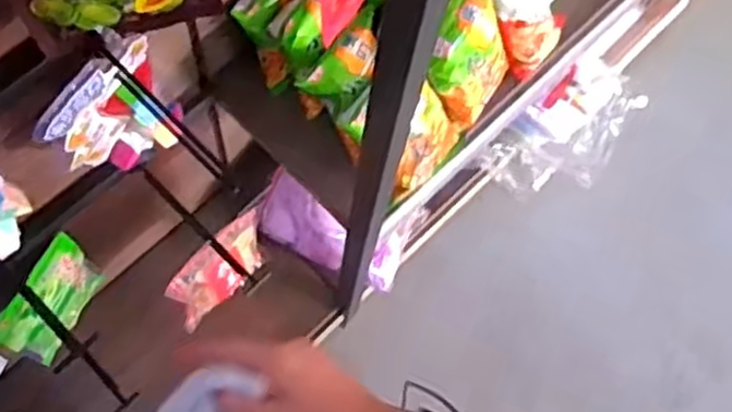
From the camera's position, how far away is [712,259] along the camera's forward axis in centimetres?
151.7

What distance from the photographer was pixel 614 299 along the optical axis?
1.444 metres

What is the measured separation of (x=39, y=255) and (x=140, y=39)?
0.360 metres

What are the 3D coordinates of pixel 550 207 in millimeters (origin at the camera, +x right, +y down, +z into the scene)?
(322, 0, 1427)

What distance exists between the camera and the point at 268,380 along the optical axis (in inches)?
19.74

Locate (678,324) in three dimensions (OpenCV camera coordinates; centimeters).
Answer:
(53.4, 20.1, 142.4)

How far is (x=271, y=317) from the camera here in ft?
4.276

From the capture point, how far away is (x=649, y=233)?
148.7 centimetres

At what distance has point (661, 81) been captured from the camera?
64.06 inches

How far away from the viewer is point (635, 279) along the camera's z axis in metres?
1.457

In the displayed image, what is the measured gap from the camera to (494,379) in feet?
4.658

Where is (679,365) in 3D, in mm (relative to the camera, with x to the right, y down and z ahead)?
(533, 271, 1420)

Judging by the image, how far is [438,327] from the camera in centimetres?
142.6

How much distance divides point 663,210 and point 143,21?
1.156m
